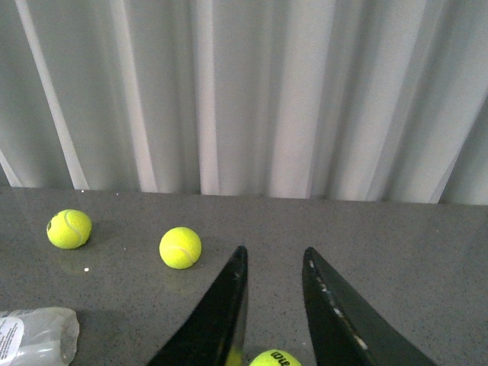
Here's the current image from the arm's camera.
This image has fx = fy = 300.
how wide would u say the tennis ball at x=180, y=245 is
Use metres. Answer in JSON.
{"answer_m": 0.066}
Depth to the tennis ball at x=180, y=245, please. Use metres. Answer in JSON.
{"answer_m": 0.473}
